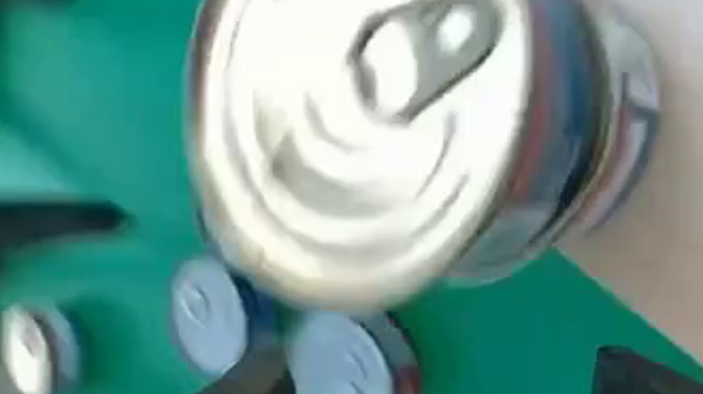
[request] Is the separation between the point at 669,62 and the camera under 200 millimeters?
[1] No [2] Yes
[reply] 1
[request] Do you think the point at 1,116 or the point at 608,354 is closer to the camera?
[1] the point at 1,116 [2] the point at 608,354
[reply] 2
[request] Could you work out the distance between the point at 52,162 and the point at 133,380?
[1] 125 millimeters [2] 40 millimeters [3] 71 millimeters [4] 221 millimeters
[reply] 4
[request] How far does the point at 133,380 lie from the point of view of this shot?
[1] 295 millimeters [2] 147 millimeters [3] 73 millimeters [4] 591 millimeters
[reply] 4
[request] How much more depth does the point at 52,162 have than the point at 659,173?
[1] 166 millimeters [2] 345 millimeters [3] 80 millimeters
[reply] 2
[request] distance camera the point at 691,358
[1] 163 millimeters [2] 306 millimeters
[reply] 2
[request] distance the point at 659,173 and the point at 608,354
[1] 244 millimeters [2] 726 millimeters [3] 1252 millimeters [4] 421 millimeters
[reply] 1
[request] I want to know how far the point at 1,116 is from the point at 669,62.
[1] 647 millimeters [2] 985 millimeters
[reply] 1
